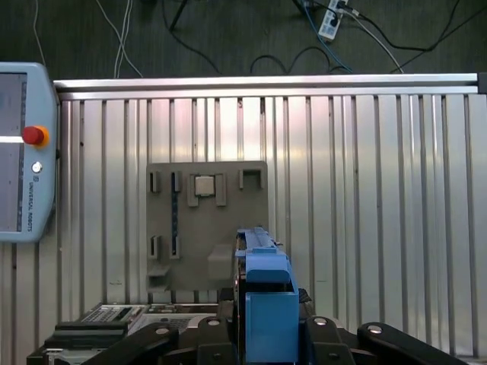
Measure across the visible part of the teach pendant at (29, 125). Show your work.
True size ≈ 29.4 cm
Edge pixels: (29, 62), (29, 242)
Apparent size = 242 − 62 = 180 px
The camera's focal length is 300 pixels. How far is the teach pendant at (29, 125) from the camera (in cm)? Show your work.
Depth = focal length × true size ÷ apparent size = 300 × 29.4 ÷ 180 = 49.0 cm
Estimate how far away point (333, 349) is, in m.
0.092
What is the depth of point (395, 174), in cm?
52.5
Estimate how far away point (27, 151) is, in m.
0.487
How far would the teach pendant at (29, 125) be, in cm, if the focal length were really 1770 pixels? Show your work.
Depth = focal length × true size ÷ apparent size = 1770 × 29.4 ÷ 180 = 289.1 cm
